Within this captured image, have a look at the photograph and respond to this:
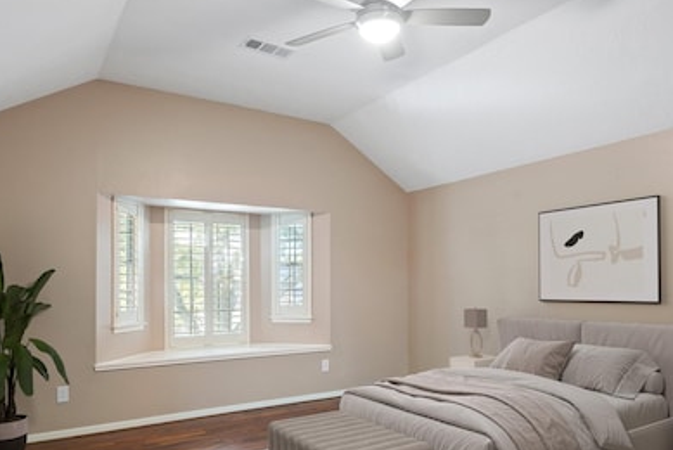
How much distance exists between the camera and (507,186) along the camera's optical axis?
5467 mm

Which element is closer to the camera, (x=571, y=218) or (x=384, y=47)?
(x=384, y=47)

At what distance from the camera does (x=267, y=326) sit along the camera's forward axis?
620 centimetres

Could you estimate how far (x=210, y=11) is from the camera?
359 cm

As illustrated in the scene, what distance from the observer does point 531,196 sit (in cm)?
521

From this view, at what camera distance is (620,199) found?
4.45 m

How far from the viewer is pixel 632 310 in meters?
4.28

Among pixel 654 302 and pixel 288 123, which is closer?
pixel 654 302

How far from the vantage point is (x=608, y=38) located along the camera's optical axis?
372 cm

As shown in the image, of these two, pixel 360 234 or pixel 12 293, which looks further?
pixel 360 234

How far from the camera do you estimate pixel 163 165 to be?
5.13 m

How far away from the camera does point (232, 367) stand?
5317mm

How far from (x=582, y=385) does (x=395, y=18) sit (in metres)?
2.90

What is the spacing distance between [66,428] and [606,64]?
5242 mm

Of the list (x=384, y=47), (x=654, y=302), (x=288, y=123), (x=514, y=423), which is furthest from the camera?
(x=288, y=123)

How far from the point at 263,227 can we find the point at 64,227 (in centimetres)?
228

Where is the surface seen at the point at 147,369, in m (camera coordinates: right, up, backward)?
(-1.76, -1.36, -4.84)

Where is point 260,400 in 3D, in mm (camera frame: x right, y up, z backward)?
(-808, -1873, -5454)

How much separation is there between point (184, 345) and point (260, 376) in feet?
3.05

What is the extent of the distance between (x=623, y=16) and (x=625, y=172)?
4.66ft

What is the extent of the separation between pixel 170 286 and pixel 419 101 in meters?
3.26

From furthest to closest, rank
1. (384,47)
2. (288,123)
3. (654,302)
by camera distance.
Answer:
(288,123)
(654,302)
(384,47)

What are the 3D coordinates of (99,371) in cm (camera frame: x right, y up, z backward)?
(-211, -131, -460)
